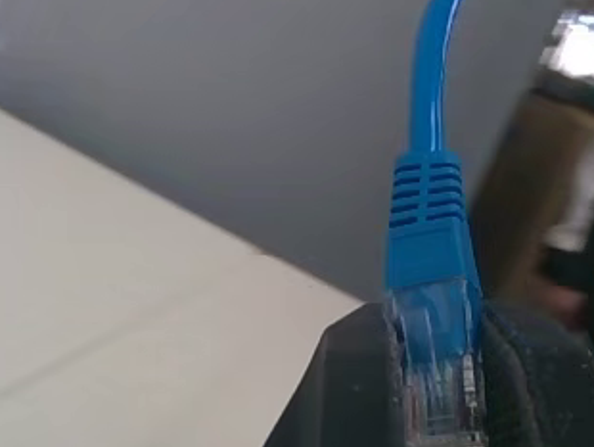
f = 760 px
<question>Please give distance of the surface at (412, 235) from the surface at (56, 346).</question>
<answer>38cm</answer>
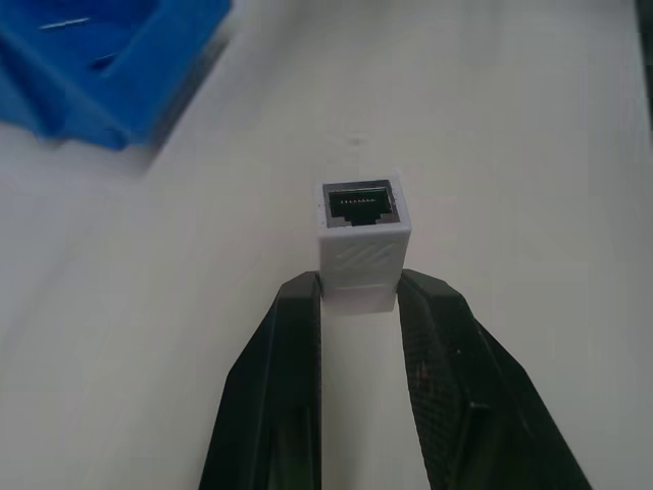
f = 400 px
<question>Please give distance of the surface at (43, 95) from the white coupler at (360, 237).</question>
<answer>18cm</answer>
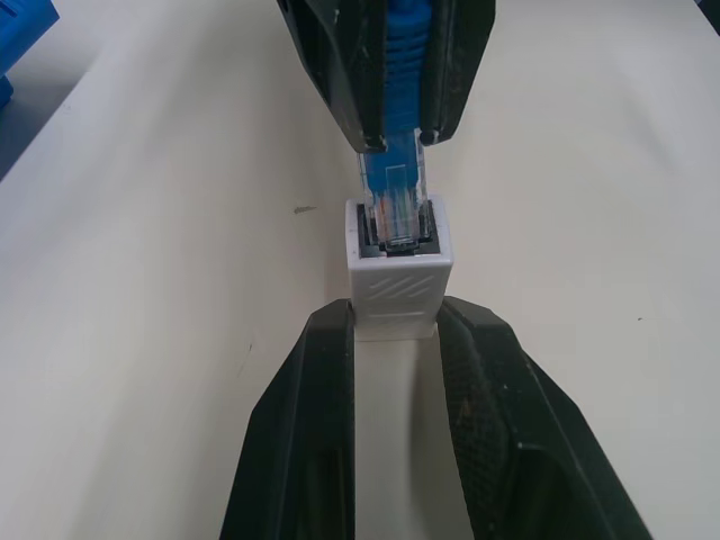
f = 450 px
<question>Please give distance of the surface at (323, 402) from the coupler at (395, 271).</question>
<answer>3cm</answer>
